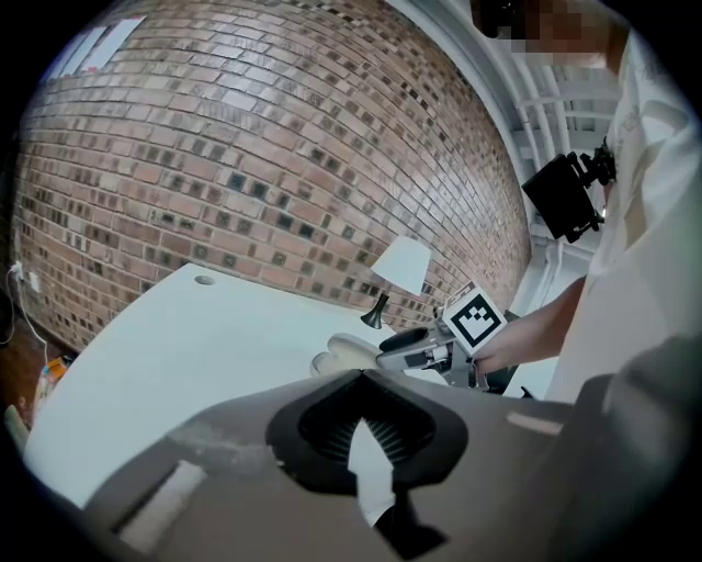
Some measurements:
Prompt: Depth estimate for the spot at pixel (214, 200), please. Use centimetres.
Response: Its depth is about 37.7 centimetres.

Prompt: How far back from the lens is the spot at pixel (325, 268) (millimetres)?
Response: That's 616 millimetres.

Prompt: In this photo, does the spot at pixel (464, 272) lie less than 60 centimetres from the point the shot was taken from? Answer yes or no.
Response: no

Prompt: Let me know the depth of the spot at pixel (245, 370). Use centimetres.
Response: I'd say 21.8 centimetres.

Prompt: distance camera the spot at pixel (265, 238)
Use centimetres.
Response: I'd say 49.0 centimetres.

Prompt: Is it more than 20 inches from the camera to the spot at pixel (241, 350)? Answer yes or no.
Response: no

